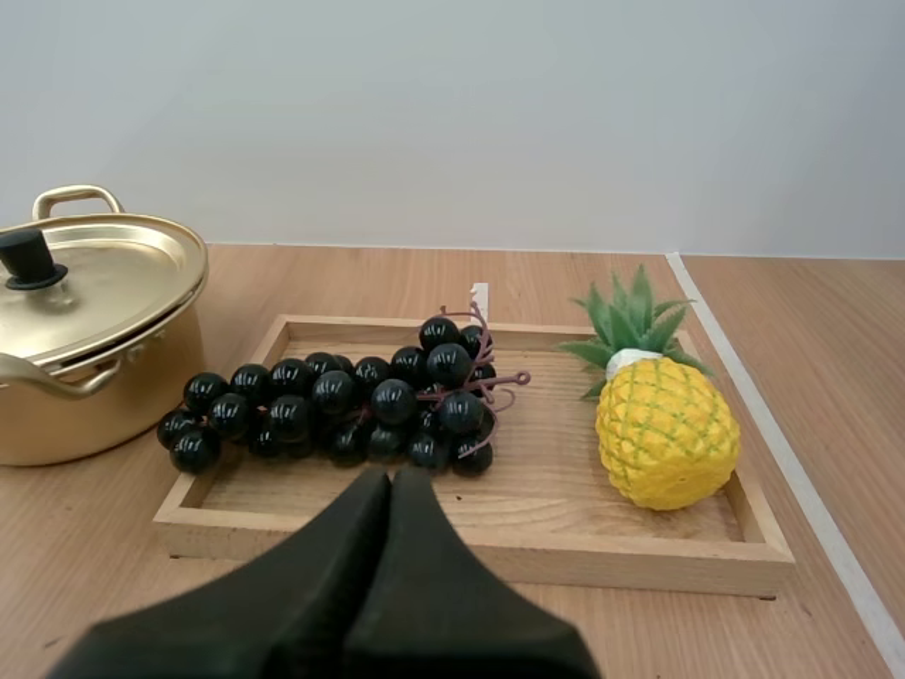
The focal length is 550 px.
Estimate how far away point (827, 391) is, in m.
0.329
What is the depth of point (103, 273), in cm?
29.9
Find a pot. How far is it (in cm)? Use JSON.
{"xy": [102, 352], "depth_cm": 25.2}
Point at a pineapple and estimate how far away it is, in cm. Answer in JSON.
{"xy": [668, 430], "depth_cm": 22.0}
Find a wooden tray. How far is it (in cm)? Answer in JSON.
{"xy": [545, 519], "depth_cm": 24.8}
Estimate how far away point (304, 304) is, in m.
0.413
